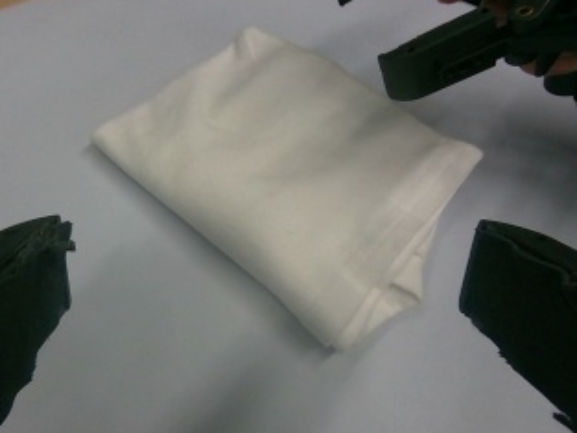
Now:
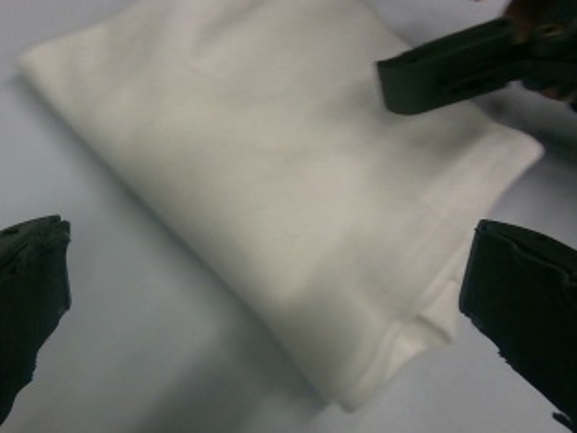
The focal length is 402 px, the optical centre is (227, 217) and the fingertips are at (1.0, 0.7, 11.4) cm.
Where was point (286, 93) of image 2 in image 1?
[280, 134]
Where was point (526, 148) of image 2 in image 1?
[470, 154]
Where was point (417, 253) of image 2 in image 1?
[386, 237]
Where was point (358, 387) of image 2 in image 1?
[346, 332]
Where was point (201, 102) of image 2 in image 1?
[219, 148]
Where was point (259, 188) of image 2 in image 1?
[264, 202]
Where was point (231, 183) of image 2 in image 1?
[244, 201]
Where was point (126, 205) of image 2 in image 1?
[175, 228]
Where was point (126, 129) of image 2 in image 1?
[169, 174]
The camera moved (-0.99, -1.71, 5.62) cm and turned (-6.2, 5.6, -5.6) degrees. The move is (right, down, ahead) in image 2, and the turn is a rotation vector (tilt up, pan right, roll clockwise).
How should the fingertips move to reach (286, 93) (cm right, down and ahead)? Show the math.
Match in image 1: (280, 134)
Lens distortion: small
Without the rotation = (280, 134) rotated by (6.2, -5.6, 5.6) degrees = (251, 92)
Disparity in x = 251 - 286 = -35 px
Pixels from centre = 251 - 227 = 24 px
Depth = (focal length * move right - pixels from centre * move ahead) / disparity = (402 * (-0.99) - 24 * 5.62) / (-35) = (-397.98 - 134.88) / (-35) = -532.86 / (-35) = 15.2 cm
Right of the camera = (x - centre x) * depth / focal length = (286 - 227) * 15.2 / 402 = 2.2 cm
Down from the camera = (y - centre y) * depth / focal length = (93 - 217) * 15.2 / 402 = -4.7 cm
Offset = (right, down, depth) - fingertips = (2.2, -4.7, 15.2) - (1.0, 0.7, 11.4) = (1.2, -5.4, 3.8) cm
Would the fingertips close on that exact spot? no
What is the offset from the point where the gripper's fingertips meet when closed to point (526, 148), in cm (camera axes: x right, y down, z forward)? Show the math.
Match in image 1: (470, 154)
Lens distortion: small
Without the rotation = (470, 154) rotated by (6.2, -5.6, 5.6) degrees = (430, 135)
Disparity in x = 430 - 526 = -96 px
Pixels from centre = 430 - 227 = 203 px
Depth = (focal length * move right - pixels from centre * move ahead) / disparity = (402 * (-0.99) - 203 * 5.62) / (-96) = (-397.98 - 1140.86) / (-96) = -1538.84 / (-96) = 16.0 cm
Right of the camera: about 12.1 cm
Down from the camera: about -2.8 cm
Offset = (right, down, depth) - fingertips = (12.1, -2.8, 16.0) - (1.0, 0.7, 11.4) = (11.1, -3.5, 4.6) cm
Would the fingertips close on that exact spot? no
